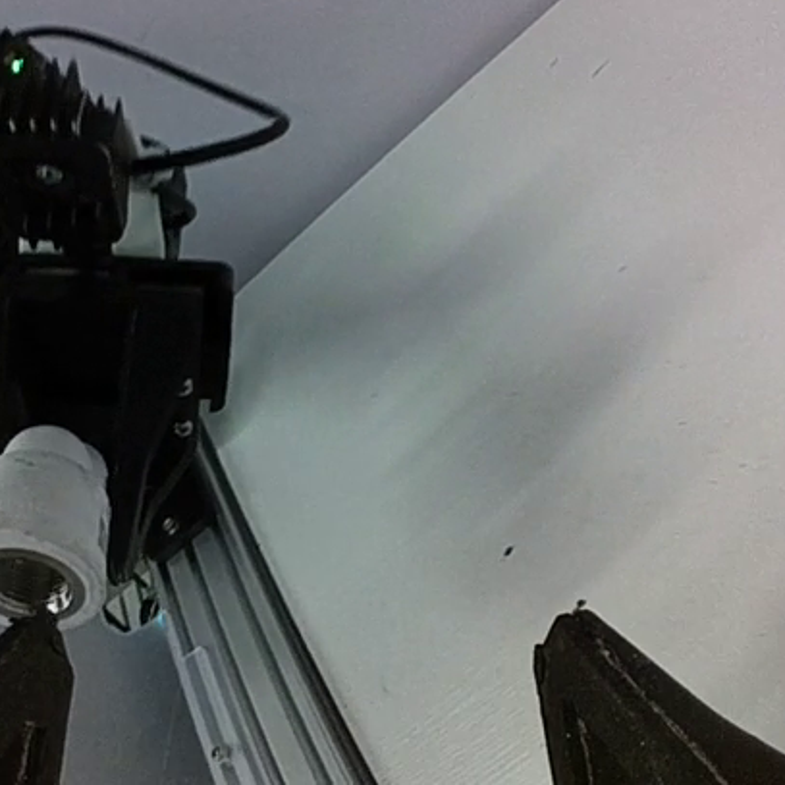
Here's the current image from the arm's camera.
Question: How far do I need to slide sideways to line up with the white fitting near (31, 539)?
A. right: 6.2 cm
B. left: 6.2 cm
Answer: B

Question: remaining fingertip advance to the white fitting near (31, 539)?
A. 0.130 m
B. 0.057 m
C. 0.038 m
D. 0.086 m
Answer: C

